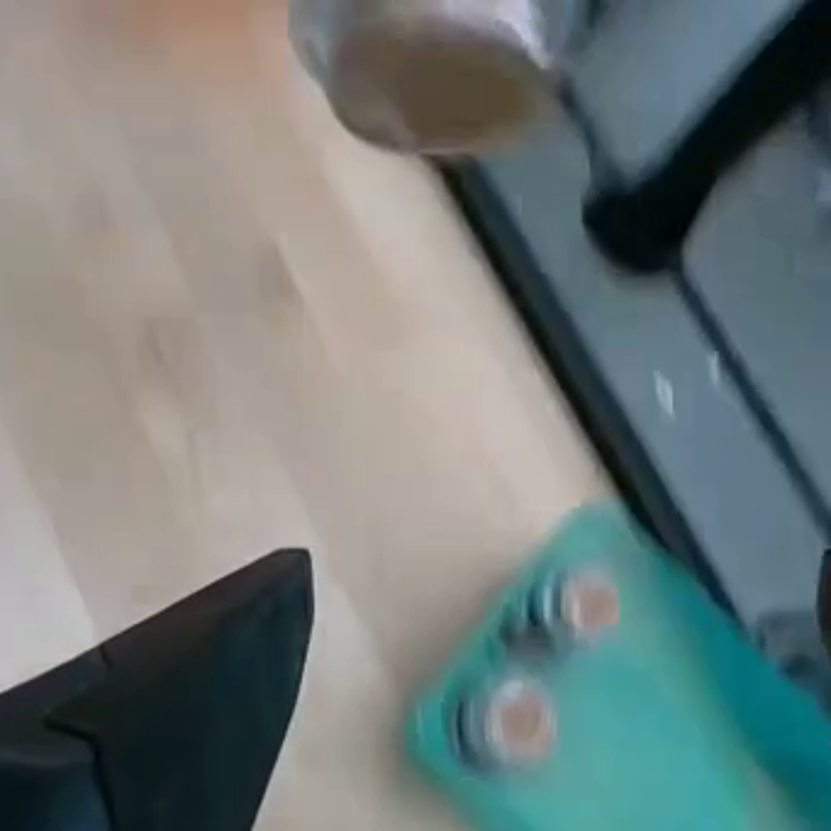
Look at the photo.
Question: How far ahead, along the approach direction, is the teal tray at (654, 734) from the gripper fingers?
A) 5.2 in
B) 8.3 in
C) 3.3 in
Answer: B)

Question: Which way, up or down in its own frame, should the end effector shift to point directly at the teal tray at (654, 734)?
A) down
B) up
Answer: A)

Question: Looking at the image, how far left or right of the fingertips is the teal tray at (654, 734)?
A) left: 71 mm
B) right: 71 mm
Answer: B)

